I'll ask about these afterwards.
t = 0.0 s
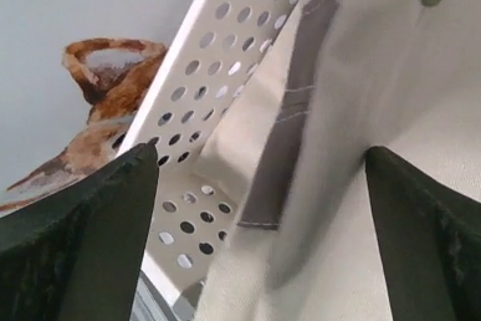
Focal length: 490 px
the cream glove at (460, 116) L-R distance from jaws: Right by 0.075 m
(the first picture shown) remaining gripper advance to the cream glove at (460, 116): 0.031 m
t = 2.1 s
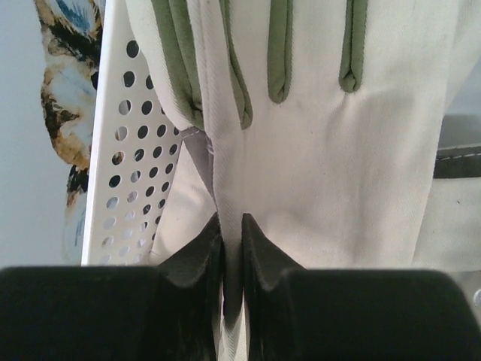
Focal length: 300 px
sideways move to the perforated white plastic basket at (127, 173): Left by 0.063 m
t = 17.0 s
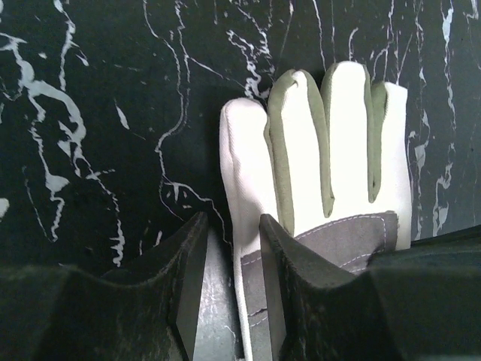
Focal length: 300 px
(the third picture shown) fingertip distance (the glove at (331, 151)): 0.073 m
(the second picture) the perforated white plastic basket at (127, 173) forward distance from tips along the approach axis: 0.035 m
